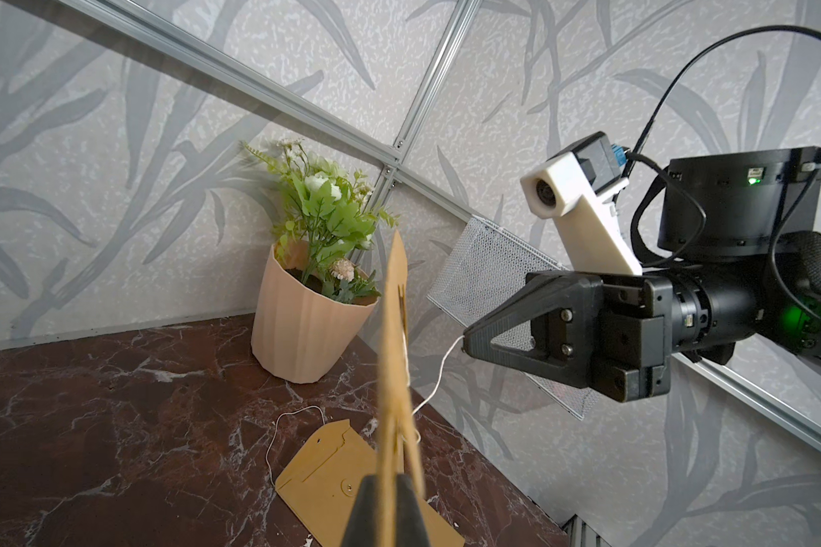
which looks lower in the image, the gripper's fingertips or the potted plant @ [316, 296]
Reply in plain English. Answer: In the image, the gripper's fingertips appear lower than the potted plant @ [316, 296].
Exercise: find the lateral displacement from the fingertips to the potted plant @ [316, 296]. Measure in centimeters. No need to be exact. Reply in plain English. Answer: Lining my fingers up with the potted plant @ [316, 296] takes a sideways move of 10 centimeters to the left.
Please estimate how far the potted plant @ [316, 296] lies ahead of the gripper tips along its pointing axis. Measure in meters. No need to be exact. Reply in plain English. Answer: The fingertips would come level with the potted plant @ [316, 296] after a forward move of 0.39 meters.
